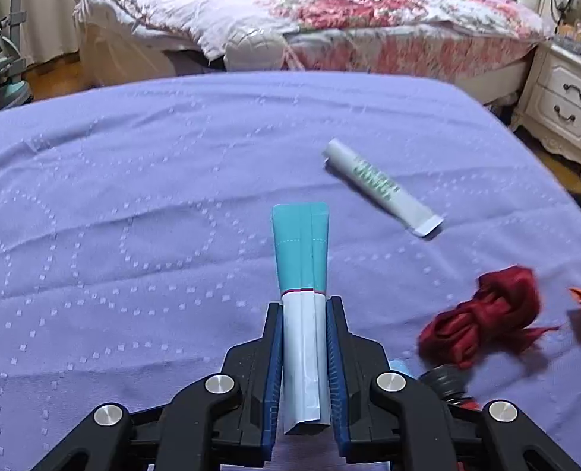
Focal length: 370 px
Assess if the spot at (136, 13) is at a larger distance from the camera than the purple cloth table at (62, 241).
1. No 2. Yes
2
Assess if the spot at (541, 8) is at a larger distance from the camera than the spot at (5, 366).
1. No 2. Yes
2
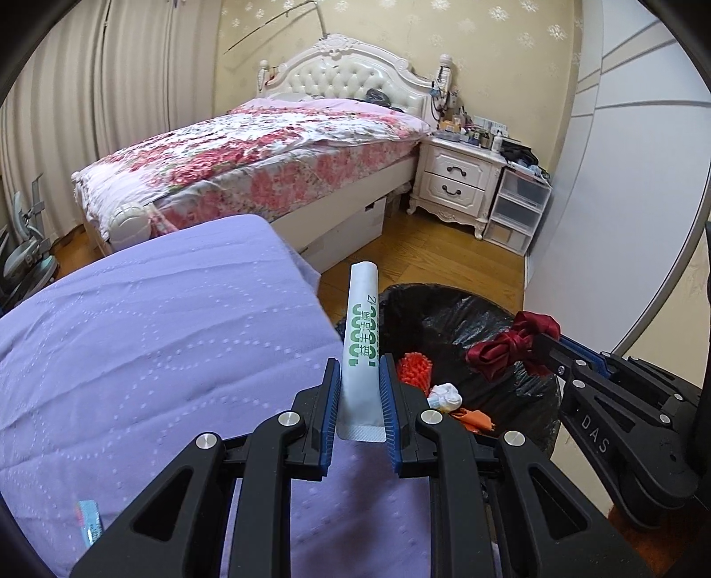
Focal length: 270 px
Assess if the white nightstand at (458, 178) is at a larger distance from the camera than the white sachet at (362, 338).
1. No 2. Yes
2
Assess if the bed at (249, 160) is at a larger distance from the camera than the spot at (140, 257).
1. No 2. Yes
2
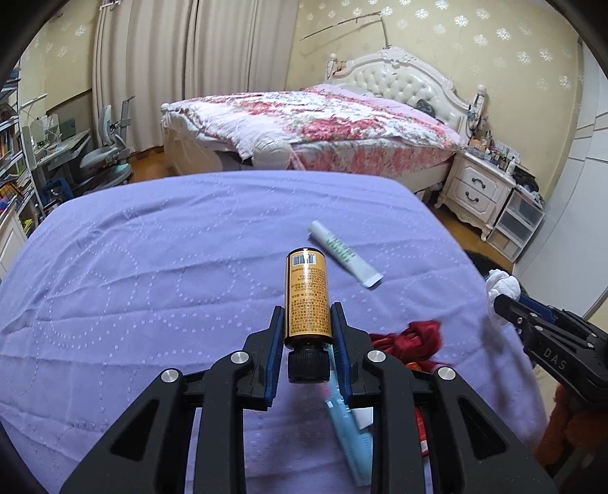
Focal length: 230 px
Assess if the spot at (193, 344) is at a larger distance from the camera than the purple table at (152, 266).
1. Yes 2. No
2
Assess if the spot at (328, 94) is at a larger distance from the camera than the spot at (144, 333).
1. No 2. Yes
2
